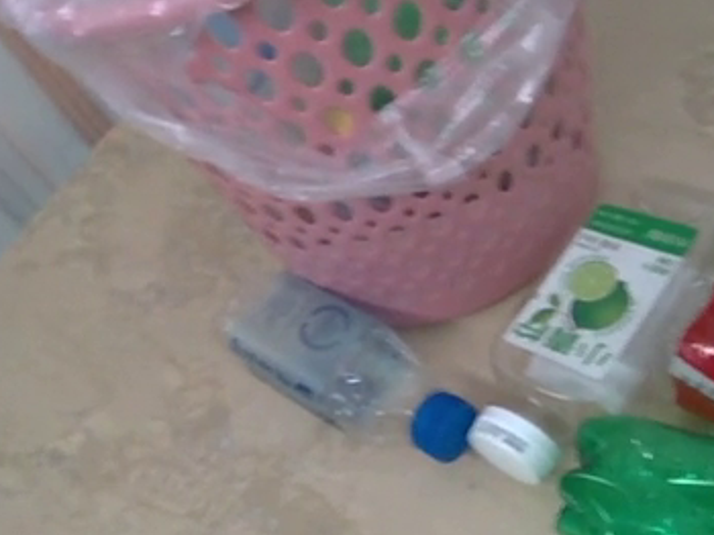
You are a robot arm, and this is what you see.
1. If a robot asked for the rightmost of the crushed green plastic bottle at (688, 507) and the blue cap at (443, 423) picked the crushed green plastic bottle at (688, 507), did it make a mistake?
no
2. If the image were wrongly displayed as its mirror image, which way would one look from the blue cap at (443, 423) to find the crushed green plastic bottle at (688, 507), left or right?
left
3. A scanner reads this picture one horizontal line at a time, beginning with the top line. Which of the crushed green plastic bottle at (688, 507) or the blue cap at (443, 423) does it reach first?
the blue cap
